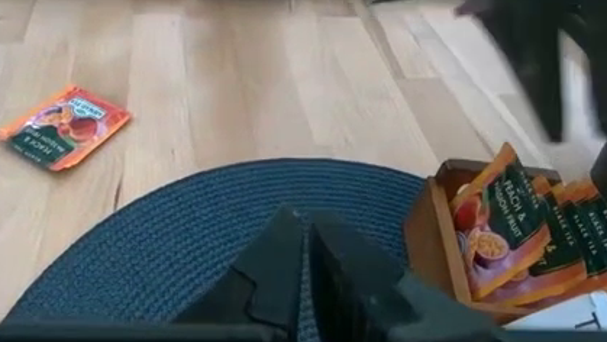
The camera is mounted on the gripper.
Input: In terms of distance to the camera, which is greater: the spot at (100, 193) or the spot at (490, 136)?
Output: the spot at (490, 136)
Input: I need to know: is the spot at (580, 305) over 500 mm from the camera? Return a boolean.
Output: false
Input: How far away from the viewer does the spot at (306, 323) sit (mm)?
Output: ~264 mm
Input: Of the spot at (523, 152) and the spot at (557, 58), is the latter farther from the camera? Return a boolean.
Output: false
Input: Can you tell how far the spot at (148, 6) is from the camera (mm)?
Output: ~456 mm
